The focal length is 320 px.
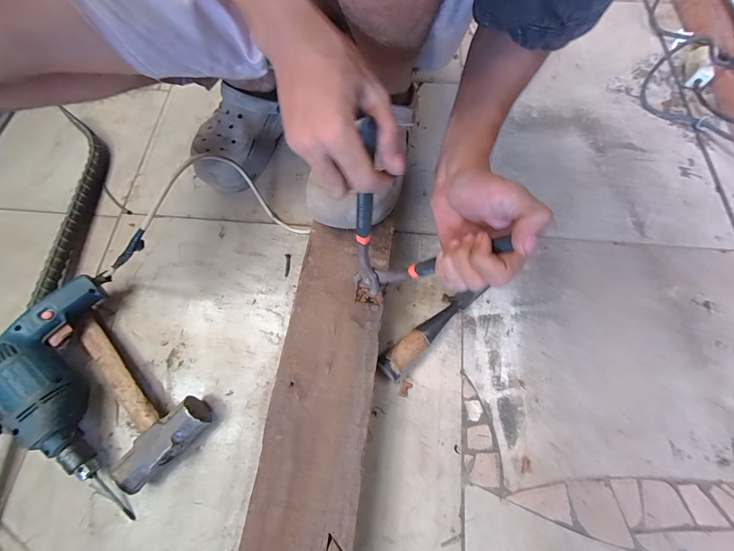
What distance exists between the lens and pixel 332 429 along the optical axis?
14.58 inches

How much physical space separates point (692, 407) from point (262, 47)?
65.7 cm

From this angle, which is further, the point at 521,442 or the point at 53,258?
the point at 53,258

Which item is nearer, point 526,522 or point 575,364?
point 526,522

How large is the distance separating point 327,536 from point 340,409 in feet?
0.407

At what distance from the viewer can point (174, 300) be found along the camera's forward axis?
51.8 centimetres

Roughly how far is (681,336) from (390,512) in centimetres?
48.3

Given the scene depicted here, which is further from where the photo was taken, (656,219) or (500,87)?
(656,219)

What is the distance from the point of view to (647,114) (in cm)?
61.9

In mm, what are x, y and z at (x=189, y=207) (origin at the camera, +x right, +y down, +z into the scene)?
(-318, -121, 580)

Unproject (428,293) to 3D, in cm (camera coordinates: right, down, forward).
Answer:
(9.6, 2.9, 50.7)

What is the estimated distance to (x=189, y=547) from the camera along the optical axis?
1.332 ft

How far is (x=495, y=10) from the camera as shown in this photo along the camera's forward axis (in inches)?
10.57

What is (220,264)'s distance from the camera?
0.537m

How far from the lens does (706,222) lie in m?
0.541

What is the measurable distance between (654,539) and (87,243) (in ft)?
3.065

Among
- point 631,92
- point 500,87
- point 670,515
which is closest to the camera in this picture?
point 500,87

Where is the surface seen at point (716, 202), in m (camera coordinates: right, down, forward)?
(0.599, -0.126, 0.554)

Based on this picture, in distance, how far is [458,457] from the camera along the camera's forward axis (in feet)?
1.410

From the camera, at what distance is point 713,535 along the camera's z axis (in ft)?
1.298

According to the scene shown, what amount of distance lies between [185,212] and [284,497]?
1.575 feet

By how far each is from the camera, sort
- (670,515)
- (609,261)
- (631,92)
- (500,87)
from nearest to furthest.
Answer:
(500,87), (670,515), (609,261), (631,92)

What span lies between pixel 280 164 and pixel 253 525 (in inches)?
21.25
